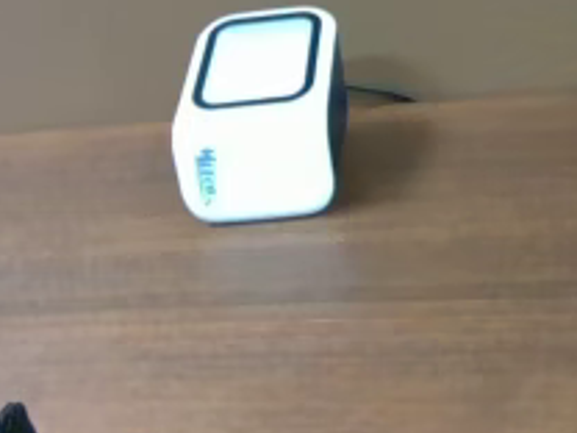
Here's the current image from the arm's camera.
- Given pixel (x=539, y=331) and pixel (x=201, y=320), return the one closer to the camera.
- Pixel (x=539, y=331)
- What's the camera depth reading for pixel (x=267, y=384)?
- 40.9 cm
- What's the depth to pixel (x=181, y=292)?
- 49.0 cm
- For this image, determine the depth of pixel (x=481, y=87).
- 61.6 cm
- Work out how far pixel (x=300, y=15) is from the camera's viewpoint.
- 57.1 cm
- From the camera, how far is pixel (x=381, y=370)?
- 39.9 cm
